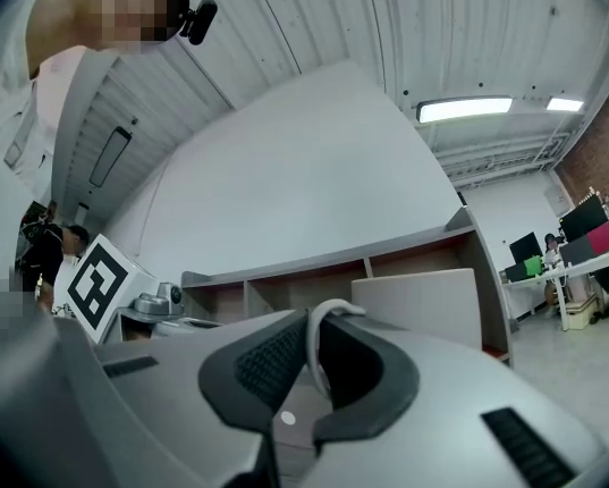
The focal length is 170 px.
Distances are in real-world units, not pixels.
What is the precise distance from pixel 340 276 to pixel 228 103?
1791 mm

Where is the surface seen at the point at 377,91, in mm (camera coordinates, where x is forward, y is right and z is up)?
(662, 377, 813)

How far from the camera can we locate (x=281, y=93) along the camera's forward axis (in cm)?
100.1

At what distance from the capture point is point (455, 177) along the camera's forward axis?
2332 millimetres

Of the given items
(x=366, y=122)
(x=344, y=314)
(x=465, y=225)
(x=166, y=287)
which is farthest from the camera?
(x=366, y=122)

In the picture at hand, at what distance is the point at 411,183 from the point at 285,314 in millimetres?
562

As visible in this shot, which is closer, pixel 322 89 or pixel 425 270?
pixel 425 270

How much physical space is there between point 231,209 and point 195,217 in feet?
0.931

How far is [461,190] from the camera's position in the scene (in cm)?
246.5

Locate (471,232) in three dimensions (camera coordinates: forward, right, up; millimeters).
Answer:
(266, 348, 18)

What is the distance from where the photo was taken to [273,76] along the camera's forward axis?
3.497ft

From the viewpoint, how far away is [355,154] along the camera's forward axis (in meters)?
0.584

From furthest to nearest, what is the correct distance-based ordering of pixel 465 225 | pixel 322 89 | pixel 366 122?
pixel 322 89, pixel 366 122, pixel 465 225

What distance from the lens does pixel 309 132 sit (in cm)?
72.5

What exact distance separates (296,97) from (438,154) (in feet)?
7.024

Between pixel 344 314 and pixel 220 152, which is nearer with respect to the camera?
pixel 344 314

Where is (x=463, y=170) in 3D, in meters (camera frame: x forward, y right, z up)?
(2.178, 2.851, 1.278)

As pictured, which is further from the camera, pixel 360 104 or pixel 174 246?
pixel 174 246

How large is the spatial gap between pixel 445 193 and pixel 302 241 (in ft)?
1.591

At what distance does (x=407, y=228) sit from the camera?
43.8cm

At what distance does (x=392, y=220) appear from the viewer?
46.3cm

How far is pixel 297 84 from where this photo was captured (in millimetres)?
979

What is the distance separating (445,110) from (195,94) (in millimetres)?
2234
